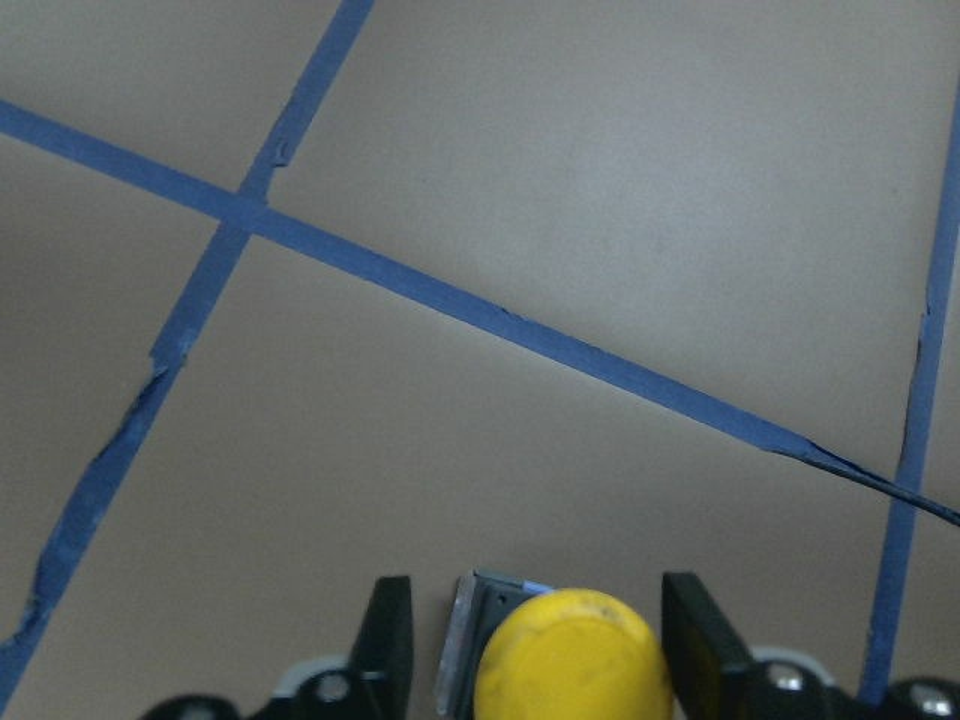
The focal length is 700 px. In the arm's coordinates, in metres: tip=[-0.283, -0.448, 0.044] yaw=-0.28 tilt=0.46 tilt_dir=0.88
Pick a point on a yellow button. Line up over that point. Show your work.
Yellow button: pixel (578, 653)
Where the gripper would land: (534, 611)
Error right in the picture ~ -0.001 m
Error up in the picture ~ -0.005 m
Picture right, in the arm's axes = (cos(yaw), sin(yaw)) = (cos(-0.28), sin(-0.28)) = (0.961, -0.276)
Picture up, in the arm's axes = (-sin(yaw), cos(yaw)) = (0.276, 0.961)
Move = error right * picture right + error up * picture up = -0.001 * (0.961, -0.276) + (-0.005) * (0.276, 0.961) = (-0.002, -0.005) m
New position = tip + move = (-0.283, -0.448) + (-0.002, -0.005) = (-0.285, -0.453) m
Distance to move = sqrt((-0.002)**2 + (-0.005)**2) = 0.005 m
Lined up to begin with (within 0.02 m)? 0.005 < 0.02, so yes
